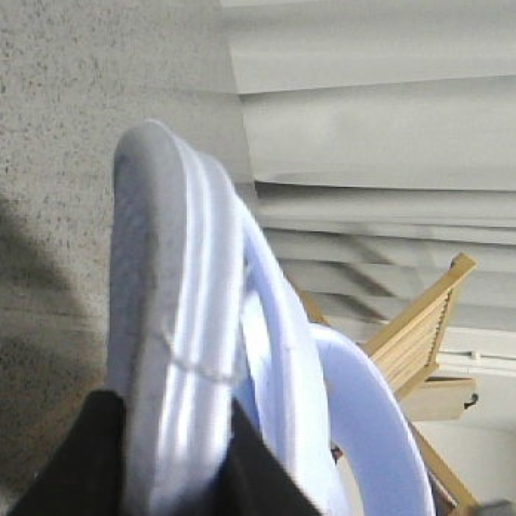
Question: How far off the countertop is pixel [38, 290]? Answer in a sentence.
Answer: Measured up from the countertop, pixel [38, 290] is at 0.0 cm.

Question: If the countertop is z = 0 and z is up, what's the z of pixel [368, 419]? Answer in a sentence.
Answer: Pixel [368, 419] is 14.5 cm above the countertop.

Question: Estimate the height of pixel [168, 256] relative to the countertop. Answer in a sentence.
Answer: Pixel [168, 256] is 11.5 cm above the countertop.

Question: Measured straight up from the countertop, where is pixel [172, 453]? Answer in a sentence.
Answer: Pixel [172, 453] is 12.0 cm above the countertop.

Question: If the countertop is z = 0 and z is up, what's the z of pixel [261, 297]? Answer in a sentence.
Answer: Relative to the countertop, the height of pixel [261, 297] is 12.2 cm.

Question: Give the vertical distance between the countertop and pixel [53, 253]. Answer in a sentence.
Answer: Relative to the countertop, the height of pixel [53, 253] is 0.0 cm.

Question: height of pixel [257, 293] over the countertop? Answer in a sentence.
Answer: Relative to the countertop, the height of pixel [257, 293] is 12.1 cm.

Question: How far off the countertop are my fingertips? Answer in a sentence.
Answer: The fingertips are 11.2 cm off the countertop.

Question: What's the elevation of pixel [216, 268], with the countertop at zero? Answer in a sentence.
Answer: Pixel [216, 268] is 12.2 cm above the countertop.

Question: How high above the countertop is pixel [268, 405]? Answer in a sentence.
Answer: Pixel [268, 405] is 12.5 cm above the countertop.

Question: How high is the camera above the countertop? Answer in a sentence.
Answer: The camera is 14.1 cm above the countertop.

